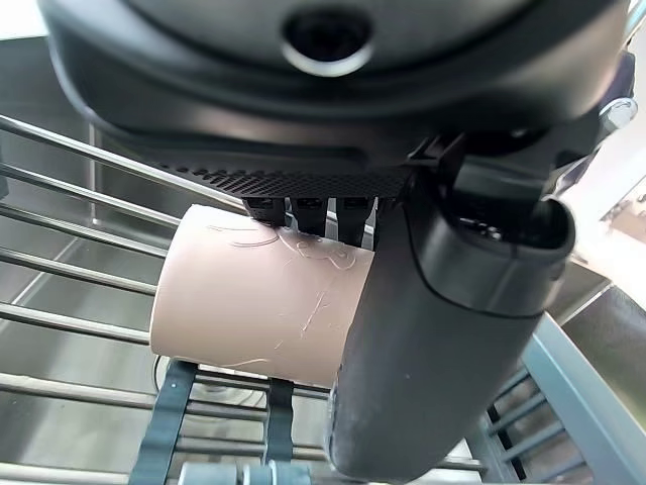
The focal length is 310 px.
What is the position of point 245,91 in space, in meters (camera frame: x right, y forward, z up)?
(-0.014, 0.048, 0.025)

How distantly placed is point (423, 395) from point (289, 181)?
0.219ft

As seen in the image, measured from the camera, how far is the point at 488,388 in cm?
7.6

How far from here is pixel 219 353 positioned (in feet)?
0.367

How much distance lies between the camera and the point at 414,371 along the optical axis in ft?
0.249

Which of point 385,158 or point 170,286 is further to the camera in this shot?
point 170,286

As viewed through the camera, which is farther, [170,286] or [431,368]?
[170,286]

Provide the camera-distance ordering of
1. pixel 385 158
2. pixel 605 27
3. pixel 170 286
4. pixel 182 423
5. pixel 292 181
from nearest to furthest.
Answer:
pixel 605 27, pixel 385 158, pixel 292 181, pixel 170 286, pixel 182 423

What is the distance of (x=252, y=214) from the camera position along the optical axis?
12.4cm

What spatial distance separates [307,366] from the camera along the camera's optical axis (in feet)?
0.373

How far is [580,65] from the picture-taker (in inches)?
1.80

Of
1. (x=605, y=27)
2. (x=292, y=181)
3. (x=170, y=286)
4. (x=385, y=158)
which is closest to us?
(x=605, y=27)

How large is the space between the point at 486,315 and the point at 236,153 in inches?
2.37

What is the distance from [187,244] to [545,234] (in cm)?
10.6

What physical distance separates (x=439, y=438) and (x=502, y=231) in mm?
62

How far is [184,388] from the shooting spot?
5.01 inches

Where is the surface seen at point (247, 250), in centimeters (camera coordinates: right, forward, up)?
(-3.3, 11.2, 0.2)

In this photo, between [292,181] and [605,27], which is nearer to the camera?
[605,27]

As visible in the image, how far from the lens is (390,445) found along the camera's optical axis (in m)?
0.091

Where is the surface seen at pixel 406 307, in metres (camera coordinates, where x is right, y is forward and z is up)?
(0.016, 0.070, -0.012)

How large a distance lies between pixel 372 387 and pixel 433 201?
0.176ft

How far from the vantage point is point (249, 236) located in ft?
0.380

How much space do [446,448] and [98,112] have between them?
11.4cm
